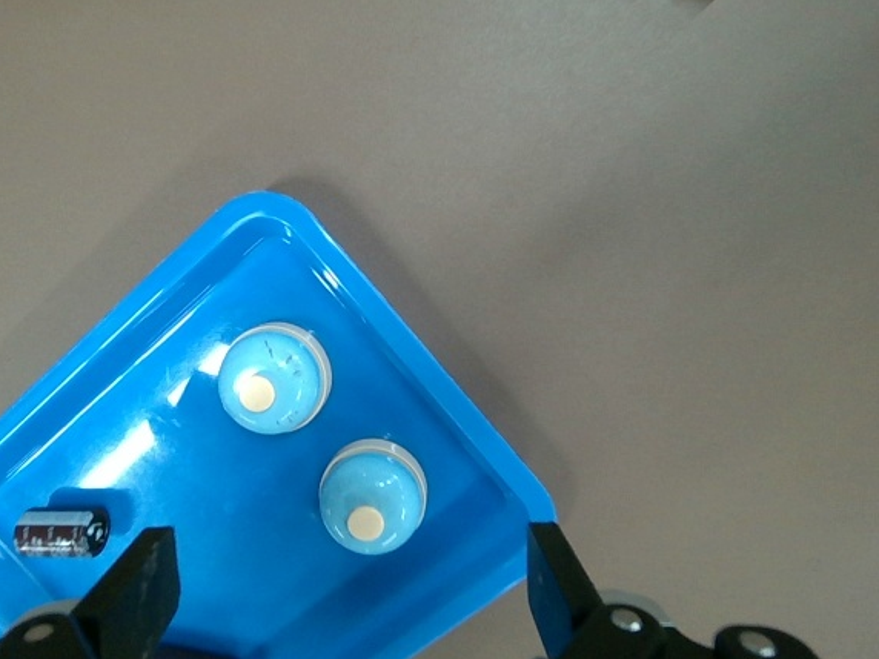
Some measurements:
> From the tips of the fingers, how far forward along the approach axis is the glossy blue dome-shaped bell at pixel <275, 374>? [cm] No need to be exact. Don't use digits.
Sixteen centimetres
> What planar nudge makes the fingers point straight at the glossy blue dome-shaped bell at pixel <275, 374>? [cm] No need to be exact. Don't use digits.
Left: five centimetres and up: one centimetre
